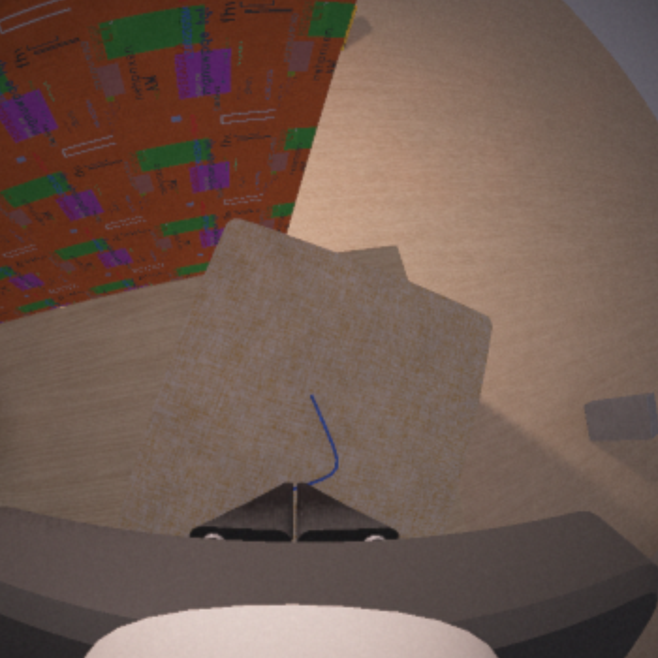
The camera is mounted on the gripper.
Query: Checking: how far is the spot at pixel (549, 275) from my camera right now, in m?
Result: Estimated at 1.60 m.
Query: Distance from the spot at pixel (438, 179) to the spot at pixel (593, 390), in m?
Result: It comes to 1.18 m.
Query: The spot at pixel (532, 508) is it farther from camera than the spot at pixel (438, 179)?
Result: No.
